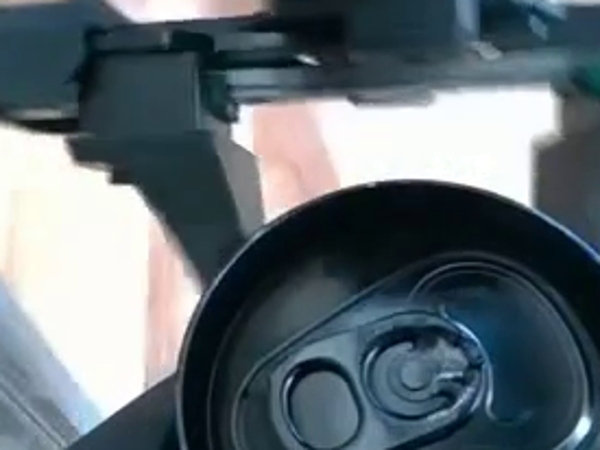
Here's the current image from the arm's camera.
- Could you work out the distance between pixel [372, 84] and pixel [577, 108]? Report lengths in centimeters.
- about 4.5 centimeters
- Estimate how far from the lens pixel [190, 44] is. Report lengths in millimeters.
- about 145 millimeters
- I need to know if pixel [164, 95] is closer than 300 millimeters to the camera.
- yes
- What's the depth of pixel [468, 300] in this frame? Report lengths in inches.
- about 3.3 inches
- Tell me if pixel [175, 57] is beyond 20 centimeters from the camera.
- no
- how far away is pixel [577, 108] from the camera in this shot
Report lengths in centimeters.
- about 15.1 centimeters
